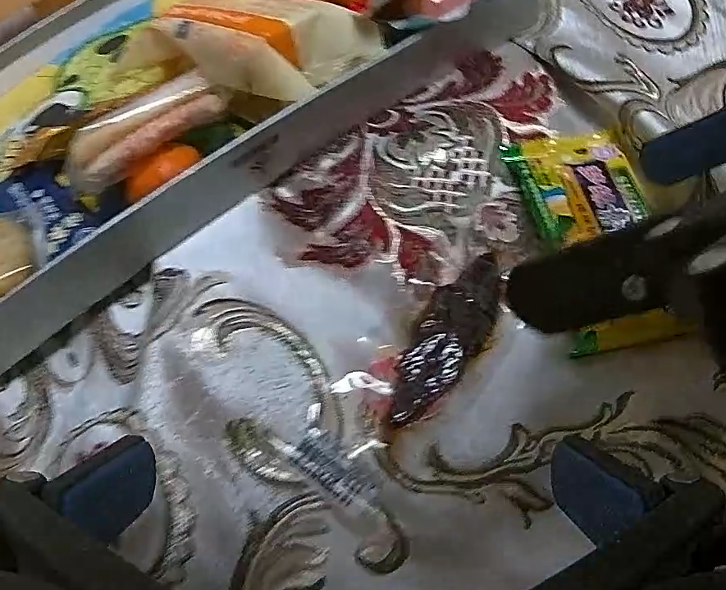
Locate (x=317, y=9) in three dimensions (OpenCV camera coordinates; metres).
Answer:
(-0.020, -0.126, 0.251)

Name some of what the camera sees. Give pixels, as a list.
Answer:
- dark clear-wrapped snack (441, 345)

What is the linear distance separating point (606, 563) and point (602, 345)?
149mm

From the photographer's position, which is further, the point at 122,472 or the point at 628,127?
the point at 628,127

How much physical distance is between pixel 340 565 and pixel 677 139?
0.18 m

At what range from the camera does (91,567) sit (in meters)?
0.07

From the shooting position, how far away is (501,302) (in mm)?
237

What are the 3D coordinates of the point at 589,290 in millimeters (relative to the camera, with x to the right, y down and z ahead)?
(50, -1, 129)

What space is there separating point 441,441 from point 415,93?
16.7 centimetres

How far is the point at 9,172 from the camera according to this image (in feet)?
0.96

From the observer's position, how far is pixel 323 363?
0.715 feet

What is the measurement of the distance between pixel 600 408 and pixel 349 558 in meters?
0.10

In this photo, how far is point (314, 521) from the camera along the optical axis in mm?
189

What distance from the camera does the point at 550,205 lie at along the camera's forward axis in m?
0.24

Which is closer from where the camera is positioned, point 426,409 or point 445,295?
point 426,409

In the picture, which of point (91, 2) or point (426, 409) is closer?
point (426, 409)

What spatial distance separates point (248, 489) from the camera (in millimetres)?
191

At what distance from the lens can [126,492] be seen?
121 millimetres
